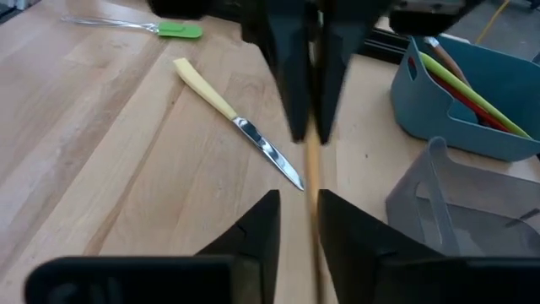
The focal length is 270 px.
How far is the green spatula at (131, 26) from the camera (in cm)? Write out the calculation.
True size: about 16.3 cm
Edges: (75, 23), (202, 31)
Size in pixels = sqrt((202 - 75)^2 + (31 - 23)^2) = 127 px
Depth = focal length * true size / size in pixels = 270 * 16.3 / 127 = 34.7 cm
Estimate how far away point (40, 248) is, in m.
0.193
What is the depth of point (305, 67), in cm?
12.8
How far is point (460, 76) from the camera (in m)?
0.352
